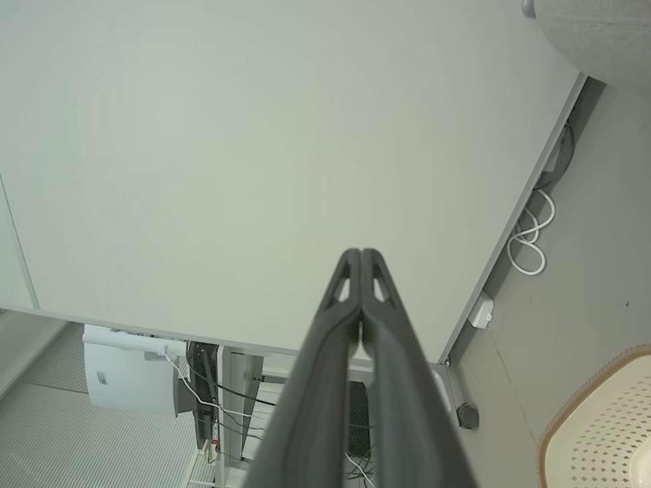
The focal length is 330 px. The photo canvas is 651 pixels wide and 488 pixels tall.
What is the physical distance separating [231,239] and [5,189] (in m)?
0.505

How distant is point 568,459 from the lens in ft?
1.361

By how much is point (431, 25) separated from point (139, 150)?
2.014ft

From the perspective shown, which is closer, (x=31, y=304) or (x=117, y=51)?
(x=117, y=51)

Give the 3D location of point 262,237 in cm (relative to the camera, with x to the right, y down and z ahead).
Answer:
(-14.8, -1.5, 79.9)

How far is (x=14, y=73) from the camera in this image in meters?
0.644

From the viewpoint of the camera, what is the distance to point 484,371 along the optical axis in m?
0.868

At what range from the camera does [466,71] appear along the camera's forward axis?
22.84 inches

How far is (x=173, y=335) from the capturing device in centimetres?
99.6

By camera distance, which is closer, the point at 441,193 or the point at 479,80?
the point at 479,80

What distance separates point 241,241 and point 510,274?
0.682m

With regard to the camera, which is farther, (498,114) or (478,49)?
(498,114)

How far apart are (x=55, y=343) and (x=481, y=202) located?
2.998 meters

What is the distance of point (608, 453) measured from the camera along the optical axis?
0.409 m

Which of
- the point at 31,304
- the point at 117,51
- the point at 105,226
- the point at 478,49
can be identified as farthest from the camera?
the point at 31,304

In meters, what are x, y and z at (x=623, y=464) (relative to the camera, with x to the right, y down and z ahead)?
(0.424, 0.318, 0.408)

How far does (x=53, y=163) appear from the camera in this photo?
2.420 feet

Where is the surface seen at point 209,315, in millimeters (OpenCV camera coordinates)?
(-314, 195, 940)

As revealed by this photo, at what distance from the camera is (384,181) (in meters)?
0.704

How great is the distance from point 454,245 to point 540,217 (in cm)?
21.1

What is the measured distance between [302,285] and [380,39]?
577mm

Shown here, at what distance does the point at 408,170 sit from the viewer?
687mm

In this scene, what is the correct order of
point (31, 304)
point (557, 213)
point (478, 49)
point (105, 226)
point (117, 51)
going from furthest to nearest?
point (31, 304) > point (105, 226) > point (557, 213) > point (117, 51) > point (478, 49)
